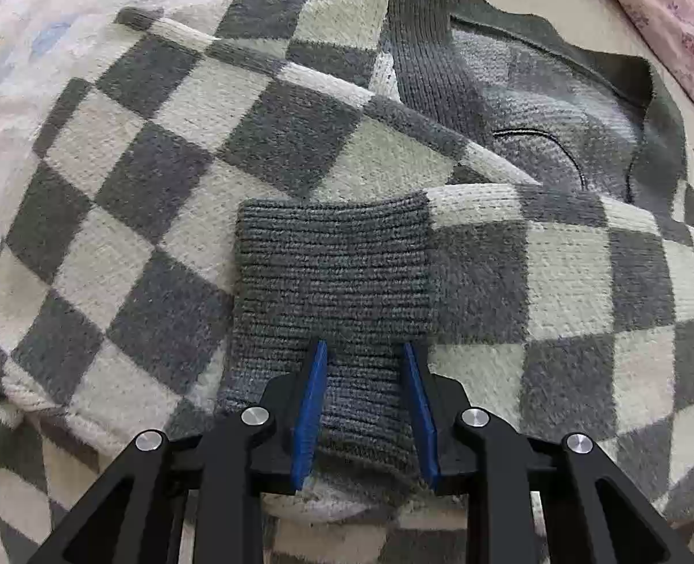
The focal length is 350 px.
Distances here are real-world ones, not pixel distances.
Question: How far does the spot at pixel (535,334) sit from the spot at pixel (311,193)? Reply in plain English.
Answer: The distance from the spot at pixel (311,193) to the spot at pixel (535,334) is 10.4 centimetres.

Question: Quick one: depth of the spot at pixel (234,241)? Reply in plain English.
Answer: The scene depth at the spot at pixel (234,241) is 13.4 centimetres.

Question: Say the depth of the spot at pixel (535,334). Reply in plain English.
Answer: The camera sees the spot at pixel (535,334) at a depth of 11.9 centimetres.

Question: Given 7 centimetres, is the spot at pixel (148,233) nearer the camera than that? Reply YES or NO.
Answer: NO.

